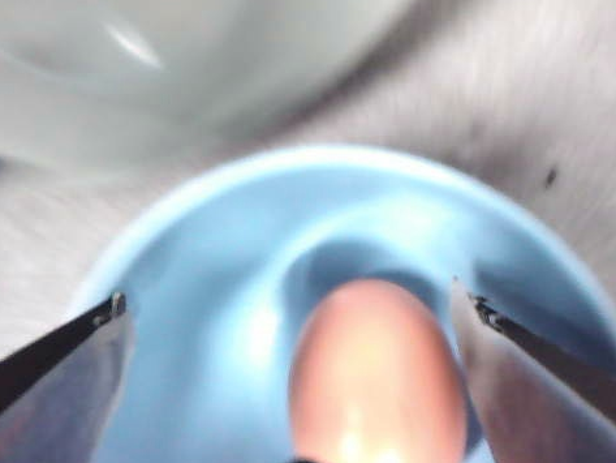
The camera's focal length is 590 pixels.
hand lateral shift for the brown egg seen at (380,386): Right: 2 centimeters.
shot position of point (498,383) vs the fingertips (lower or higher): Lower.
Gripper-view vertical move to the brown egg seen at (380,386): Down.
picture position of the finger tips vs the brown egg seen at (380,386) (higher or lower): Higher.
